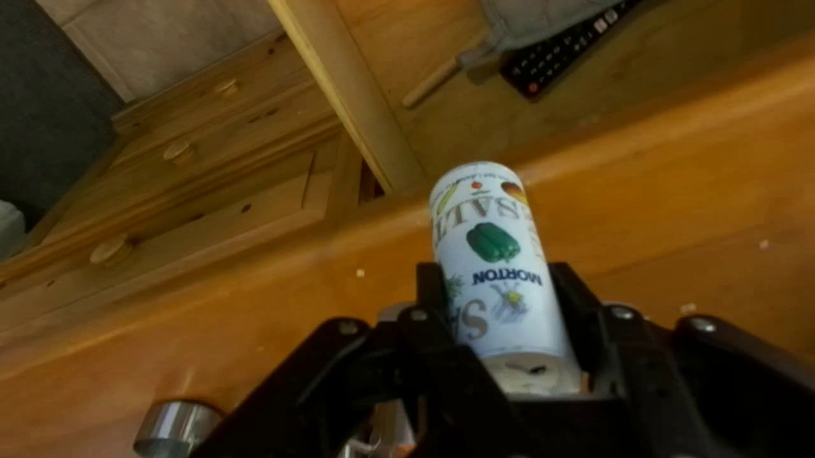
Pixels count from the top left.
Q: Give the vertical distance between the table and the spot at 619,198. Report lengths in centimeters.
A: roughly 0.0 cm
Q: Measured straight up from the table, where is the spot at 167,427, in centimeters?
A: roughly 1.7 cm
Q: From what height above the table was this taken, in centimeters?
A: roughly 18.4 cm
